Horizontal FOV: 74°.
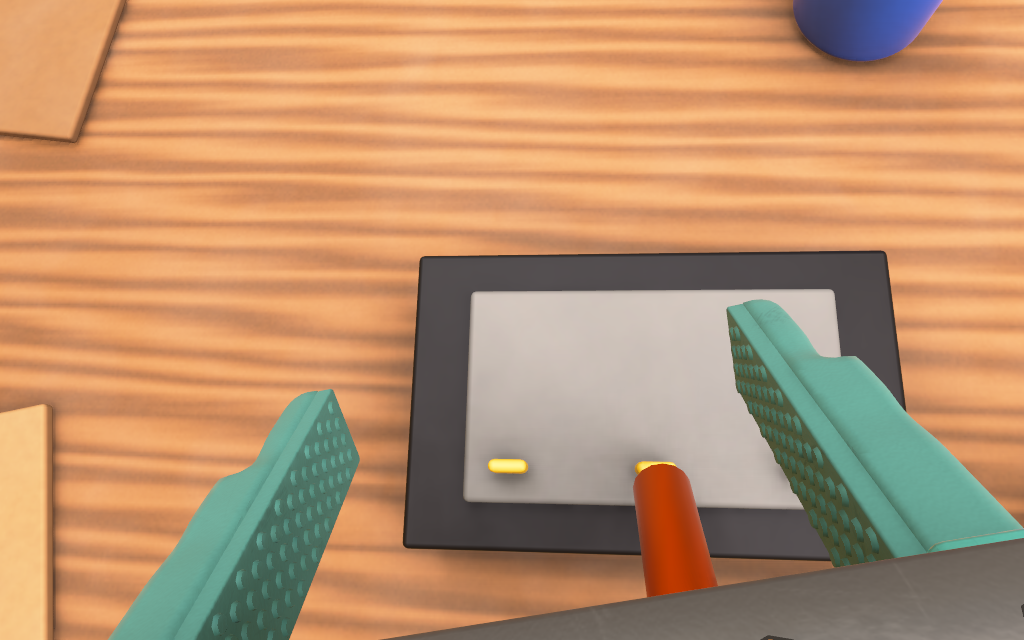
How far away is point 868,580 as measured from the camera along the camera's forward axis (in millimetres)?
58

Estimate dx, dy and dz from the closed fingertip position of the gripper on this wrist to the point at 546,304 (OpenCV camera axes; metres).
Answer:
(0.007, -0.020, 0.078)

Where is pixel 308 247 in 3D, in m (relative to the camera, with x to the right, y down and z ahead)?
(-0.090, -0.032, 0.301)

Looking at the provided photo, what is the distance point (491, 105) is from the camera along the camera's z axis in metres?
0.311

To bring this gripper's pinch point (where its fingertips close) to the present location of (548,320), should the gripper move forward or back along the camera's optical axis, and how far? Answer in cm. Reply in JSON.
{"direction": "forward", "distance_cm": 7.6}

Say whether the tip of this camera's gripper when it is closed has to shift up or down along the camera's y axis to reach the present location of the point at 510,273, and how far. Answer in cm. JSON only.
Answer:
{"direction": "up", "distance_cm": 3.1}

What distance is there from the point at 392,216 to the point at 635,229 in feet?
0.347

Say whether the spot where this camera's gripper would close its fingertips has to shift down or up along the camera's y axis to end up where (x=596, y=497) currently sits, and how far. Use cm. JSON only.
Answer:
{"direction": "down", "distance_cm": 4.0}

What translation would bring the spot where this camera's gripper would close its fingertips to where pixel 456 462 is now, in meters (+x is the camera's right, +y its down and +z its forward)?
(-0.023, 0.032, 0.072)

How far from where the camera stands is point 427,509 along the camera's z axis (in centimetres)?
22.1

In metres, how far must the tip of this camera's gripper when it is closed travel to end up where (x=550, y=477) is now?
0.072

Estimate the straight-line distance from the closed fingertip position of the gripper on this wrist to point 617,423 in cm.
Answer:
7.4

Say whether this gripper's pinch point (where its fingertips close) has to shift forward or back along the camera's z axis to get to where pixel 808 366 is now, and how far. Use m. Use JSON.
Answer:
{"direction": "back", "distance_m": 0.039}

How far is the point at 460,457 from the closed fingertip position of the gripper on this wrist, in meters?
0.081

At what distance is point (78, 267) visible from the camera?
1.015 feet

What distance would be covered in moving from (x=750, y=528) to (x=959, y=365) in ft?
0.395

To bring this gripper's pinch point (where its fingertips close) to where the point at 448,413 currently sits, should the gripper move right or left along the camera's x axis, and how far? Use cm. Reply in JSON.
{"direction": "left", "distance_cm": 2.6}

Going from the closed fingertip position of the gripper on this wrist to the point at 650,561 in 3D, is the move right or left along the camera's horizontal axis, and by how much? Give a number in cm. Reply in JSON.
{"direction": "right", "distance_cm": 2.7}

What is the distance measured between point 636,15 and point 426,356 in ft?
0.635

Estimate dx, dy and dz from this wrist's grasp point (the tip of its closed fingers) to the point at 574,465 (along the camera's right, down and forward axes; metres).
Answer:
(0.015, 0.031, 0.063)
